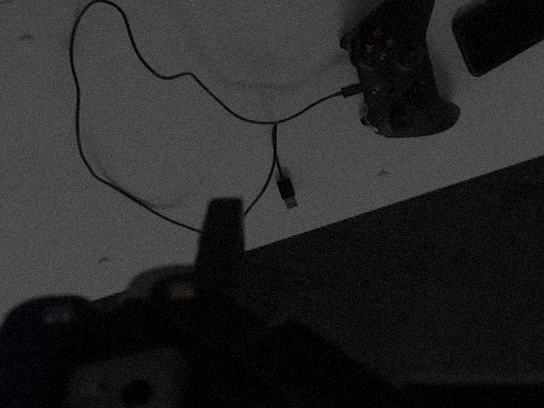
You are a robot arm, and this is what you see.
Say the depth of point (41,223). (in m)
0.670 metres.
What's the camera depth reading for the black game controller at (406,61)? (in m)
Approximately 0.651 metres.
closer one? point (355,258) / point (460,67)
That's point (460,67).
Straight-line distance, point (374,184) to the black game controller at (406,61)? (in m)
Approximately 0.150 metres.
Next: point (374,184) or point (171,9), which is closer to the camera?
Point (171,9), it seems.
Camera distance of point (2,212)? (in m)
About 0.656 metres from the camera.
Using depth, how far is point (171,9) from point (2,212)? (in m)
About 0.244 metres.
